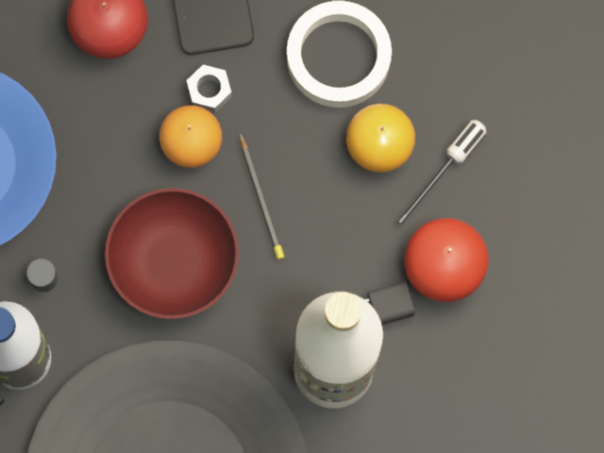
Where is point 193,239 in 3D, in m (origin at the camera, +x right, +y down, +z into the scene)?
(-0.104, 0.012, 2.222)

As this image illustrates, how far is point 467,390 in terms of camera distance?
219.7cm

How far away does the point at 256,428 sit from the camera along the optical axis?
2.18m

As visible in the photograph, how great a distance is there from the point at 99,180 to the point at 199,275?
13.6 centimetres

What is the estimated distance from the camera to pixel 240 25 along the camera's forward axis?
2.27 meters

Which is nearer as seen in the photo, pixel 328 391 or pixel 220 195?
pixel 328 391

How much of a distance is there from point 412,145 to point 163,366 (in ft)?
1.05

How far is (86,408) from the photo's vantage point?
7.140 ft

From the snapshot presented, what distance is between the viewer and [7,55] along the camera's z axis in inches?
89.16

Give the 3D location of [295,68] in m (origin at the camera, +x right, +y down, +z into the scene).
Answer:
(-0.006, -0.154, 2.241)

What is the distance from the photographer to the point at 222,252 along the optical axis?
7.243 ft

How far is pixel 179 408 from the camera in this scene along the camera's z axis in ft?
7.17

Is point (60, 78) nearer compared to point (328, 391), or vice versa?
point (328, 391)

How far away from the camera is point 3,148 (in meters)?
2.24

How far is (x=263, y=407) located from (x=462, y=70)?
0.39m

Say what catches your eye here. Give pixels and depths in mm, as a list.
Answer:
- cap (42, 275): 2186 mm
- nut (209, 75): 2248 mm

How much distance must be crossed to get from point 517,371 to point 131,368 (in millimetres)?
368
